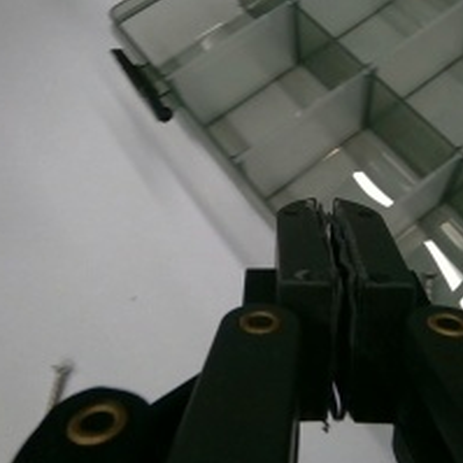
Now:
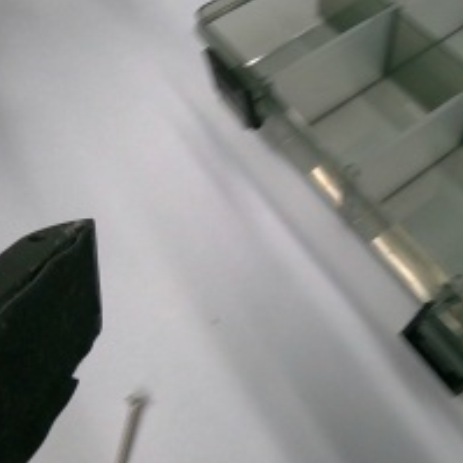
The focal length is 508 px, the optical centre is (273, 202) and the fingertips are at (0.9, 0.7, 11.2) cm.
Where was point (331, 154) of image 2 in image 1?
[228, 144]
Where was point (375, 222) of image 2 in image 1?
[265, 206]
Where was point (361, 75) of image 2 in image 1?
[273, 64]
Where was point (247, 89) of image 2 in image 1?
[151, 86]
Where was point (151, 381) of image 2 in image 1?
[75, 352]
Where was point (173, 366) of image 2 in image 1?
[94, 338]
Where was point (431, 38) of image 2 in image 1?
[326, 31]
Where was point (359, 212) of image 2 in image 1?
[253, 198]
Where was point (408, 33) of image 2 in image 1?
[308, 25]
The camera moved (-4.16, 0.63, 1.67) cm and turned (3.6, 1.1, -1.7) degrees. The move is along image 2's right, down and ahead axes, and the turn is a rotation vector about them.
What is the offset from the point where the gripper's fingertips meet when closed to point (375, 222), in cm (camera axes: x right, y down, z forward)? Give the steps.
Same point in image 1: (265, 206)
Lens distortion: small
With the camera's turn undone = (265, 206) rotated by (-3.6, -1.1, 1.7) degrees = (255, 238)
Disparity in x = 255 - 375 = -120 px
Pixels from centre = 255 - 273 = -18 px
Depth = (focal length × move right - pixels from centre × move ahead) / disparity = (508 × (-4.16) - (-18) × 1.67) / (-120) = (-2113.28 - (-30.06)) / (-120) = -2083.22 / (-120) = 17.4 cm
Right of the camera = (x - centre x) × depth / focal length = (375 - 273) × 17.4 / 508 = 3.5 cm
Down from the camera = (y - centre y) × depth / focal length = (222 - 202) × 17.4 / 508 = 0.7 cm
Offset = (right, down, depth) - fingertips = (3.5, 0.7, 17.4) - (0.9, 0.7, 11.2) = (2.6, 0.0, 6.2) cm
Between the fingers? no
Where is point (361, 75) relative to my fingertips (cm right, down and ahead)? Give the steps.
Same point in image 1: (273, 64)
Lens distortion: small
With the camera's turn undone = (273, 64) rotated by (-3.6, -1.1, 1.7) degrees = (267, 98)
Disparity in x = 267 - 361 = -94 px
Pixels from centre = 267 - 273 = -6 px
Depth = (focal length × move right - pixels from centre × move ahead) / disparity = (508 × (-4.16) - (-6) × 1.67) / (-94) = (-2113.28 - (-10.02)) / (-94) = -2103.26 / (-94) = 22.4 cm
Right of the camera = (x - centre x) × depth / focal length = (361 - 273) × 22.4 / 508 = 3.9 cm
Down from the camera = (y - centre y) × depth / focal length = (75 - 202) × 22.4 / 508 = -5.6 cm
Offset = (right, down, depth) - fingertips = (3.9, -5.6, 22.4) - (0.9, 0.7, 11.2) = (3.0, -6.3, 11.2) cm
Between the fingers? no
